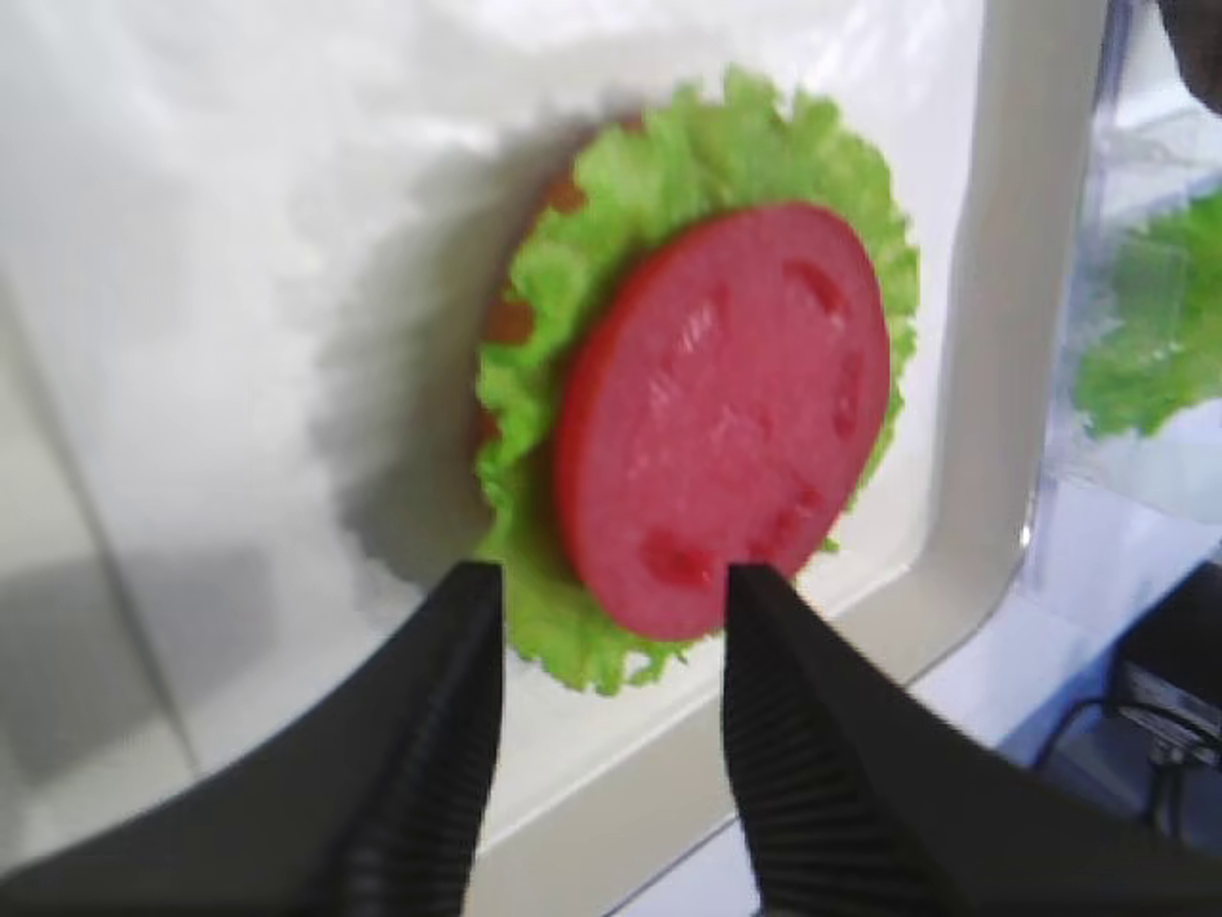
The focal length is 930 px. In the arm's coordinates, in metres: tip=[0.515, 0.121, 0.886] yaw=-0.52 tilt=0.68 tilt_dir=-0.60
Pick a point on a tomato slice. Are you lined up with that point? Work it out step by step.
Tomato slice: pixel (728, 390)
Where the gripper would land if lowered straight down: (404, 468)
Gap right in the image ≈ 0.048 m
Gap up in the image ≈ 0.011 m
Image right, in the arm's axes = (cos(yaw), sin(yaw)) = (cos(-0.52), sin(-0.52)) = (0.868, -0.497)
Image up, in the arm's axes = (-sin(yaw), cos(yaw)) = (0.497, 0.868)
Move = gap right * image right + gap up * image up = 0.048 * (0.868, -0.497) + 0.011 * (0.497, 0.868) = (0.047, -0.014) m
Goal = tip + move = (0.515, 0.121) + (0.047, -0.014) = (0.562, 0.107) m
Distance to move = sqrt(0.047^2 + (-0.014)^2) = 0.049 m
Lined up (within 0.02 m)? 0.049 >= 0.02, so no
